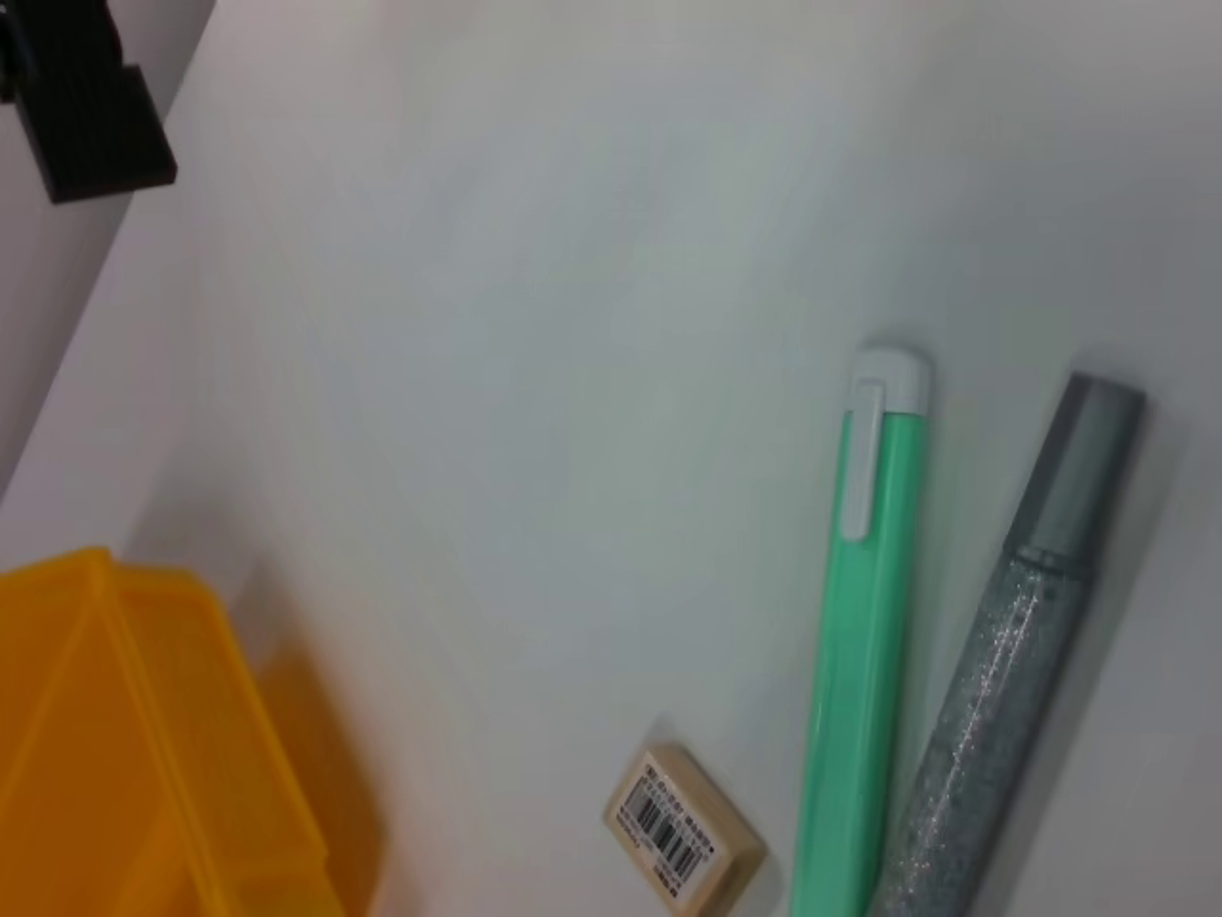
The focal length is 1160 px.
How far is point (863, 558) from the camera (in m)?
0.218
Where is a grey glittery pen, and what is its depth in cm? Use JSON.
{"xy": [1037, 593], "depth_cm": 19.3}
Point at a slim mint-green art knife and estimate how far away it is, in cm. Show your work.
Location: (842, 820)
Opposite edges: (819, 629), (902, 638)
Size in pixels = sqrt((902 - 819)^2 + (638 - 629)^2) = 83 px
True size ≈ 1.6 cm
Depth = focal length * true size / size in pixels = 1160 * 1.6 / 83 = 22.4 cm
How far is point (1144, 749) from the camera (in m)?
0.190
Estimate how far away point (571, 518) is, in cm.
29.3
